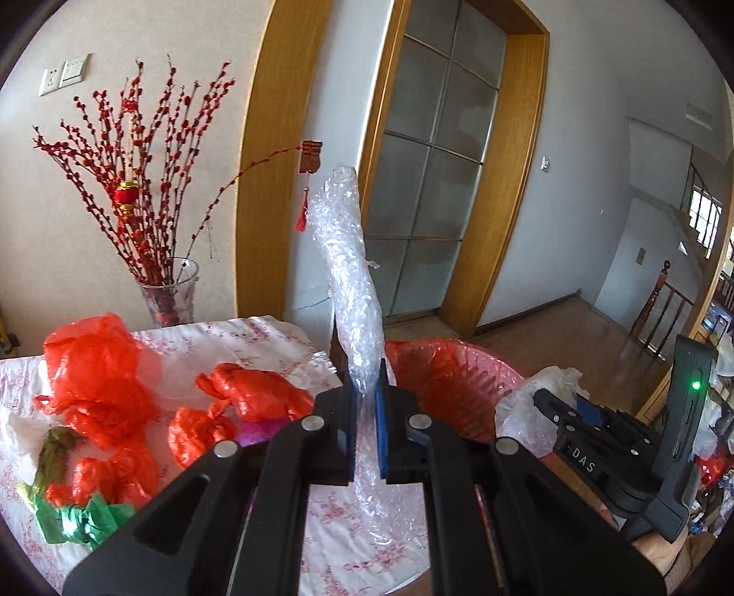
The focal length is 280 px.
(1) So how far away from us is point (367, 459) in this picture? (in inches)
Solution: That's 4.4 in.
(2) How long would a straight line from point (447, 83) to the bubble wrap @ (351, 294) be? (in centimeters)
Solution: Best guess: 150.8 cm.
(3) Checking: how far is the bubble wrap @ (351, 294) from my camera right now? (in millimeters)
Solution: Its depth is about 123 mm.
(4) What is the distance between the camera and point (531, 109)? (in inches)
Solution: The depth is 42.1 in.
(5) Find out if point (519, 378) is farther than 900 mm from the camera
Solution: no
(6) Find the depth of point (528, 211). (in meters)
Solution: Roughly 1.439 m from the viewpoint.
